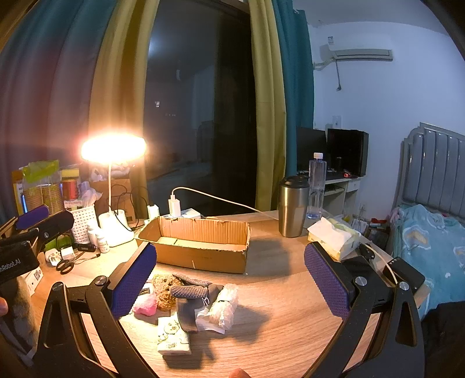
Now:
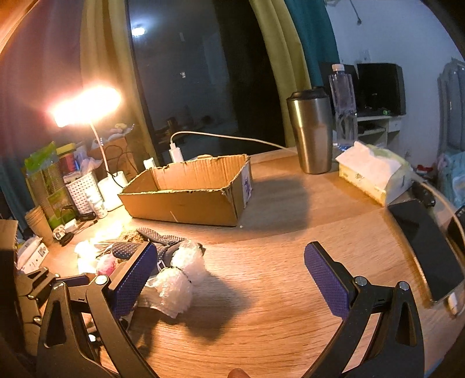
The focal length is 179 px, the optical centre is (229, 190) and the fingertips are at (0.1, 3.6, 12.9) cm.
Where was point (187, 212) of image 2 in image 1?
[208, 263]
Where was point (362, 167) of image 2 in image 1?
[325, 236]
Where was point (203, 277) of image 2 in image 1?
[236, 306]
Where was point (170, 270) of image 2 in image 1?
[221, 303]
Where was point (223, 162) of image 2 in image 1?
[227, 225]
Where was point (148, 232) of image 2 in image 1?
[184, 277]
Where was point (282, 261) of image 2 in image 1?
[280, 294]
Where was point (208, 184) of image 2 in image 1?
[212, 239]
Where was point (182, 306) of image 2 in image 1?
[230, 325]
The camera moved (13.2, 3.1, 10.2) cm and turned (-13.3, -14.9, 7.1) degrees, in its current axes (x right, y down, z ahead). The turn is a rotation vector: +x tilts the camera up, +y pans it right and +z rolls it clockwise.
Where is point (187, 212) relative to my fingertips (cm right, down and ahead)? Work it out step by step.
In image 1: (208, 263)
Lens distortion: small
Without the rotation = (208, 263) rotated by (13.3, 14.9, -7.1) degrees = (261, 217)
Disparity in x = 261 - 187 = 74 px
Pixels from centre = 261 - 229 = 32 px
Depth = (focal length * move right - pixels from centre * move ahead) / disparity = (179 * 13.2 - 32 * 10.2) / 74 = (2362.8 - 326.4) / 74 = 2036.4 / 74 = 27.5 cm
Right of the camera ≈ -6.7 cm
Down from the camera ≈ 3.6 cm
Offset = (right, down, depth) - fingertips = (-6.7, 3.6, 27.5) - (0.1, 3.6, 12.9) = (-6.8, 0.0, 14.6) cm
Between the fingers? no
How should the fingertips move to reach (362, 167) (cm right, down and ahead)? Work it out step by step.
In image 1: (325, 236)
Lens distortion: too large to triangulate
Depth by eye ≈ 22.1 cm
Right of the camera ≈ 20.7 cm
Down from the camera ≈ -3.5 cm
Offset = (right, down, depth) - fingertips = (20.7, -3.5, 22.1) - (0.1, 3.6, 12.9) = (20.6, -7.1, 9.2) cm
Between the fingers? no
